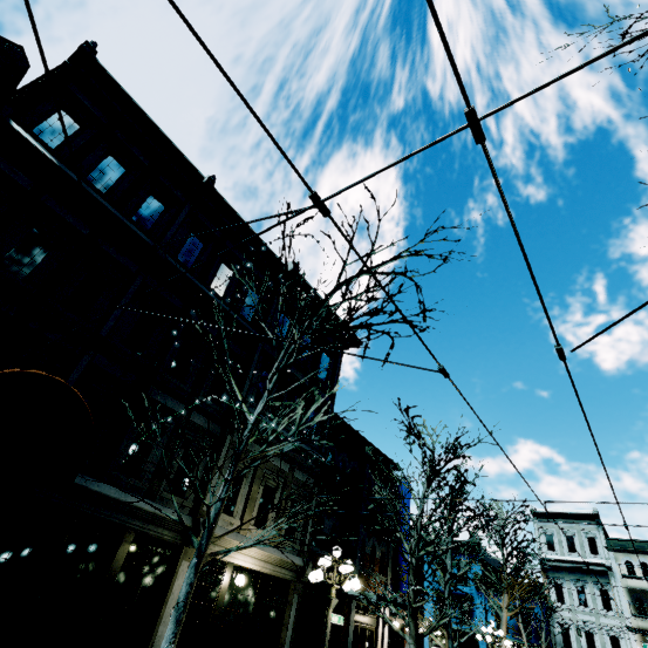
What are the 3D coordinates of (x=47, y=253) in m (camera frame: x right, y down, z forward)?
(-7.25, -1.84, 9.52)

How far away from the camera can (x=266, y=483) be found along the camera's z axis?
13391 millimetres

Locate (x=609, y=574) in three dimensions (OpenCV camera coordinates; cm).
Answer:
(2323, 2048, 3164)

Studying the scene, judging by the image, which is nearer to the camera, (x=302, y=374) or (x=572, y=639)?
(x=302, y=374)

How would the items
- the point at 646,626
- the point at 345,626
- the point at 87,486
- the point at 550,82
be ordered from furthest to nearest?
the point at 646,626 > the point at 345,626 > the point at 87,486 > the point at 550,82

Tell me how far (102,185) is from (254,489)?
35.7ft

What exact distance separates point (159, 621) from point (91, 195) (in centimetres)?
1143

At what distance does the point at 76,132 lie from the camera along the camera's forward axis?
35.8 ft

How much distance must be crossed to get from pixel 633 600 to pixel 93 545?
39929 millimetres

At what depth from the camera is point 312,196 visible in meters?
3.16

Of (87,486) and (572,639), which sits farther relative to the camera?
(572,639)

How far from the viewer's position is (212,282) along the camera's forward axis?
13984 mm

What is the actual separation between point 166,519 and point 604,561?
1498 inches

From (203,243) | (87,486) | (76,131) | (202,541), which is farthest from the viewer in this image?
(203,243)

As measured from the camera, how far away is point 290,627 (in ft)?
41.4

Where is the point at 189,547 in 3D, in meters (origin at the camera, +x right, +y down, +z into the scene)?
(-3.78, 6.19, 10.31)

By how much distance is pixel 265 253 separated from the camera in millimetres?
16099

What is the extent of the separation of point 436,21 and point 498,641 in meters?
24.0

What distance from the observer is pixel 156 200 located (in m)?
12.8

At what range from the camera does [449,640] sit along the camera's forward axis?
52.2 feet

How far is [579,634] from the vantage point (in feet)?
78.6

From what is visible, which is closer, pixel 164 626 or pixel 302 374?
pixel 164 626

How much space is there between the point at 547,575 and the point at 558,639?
437cm
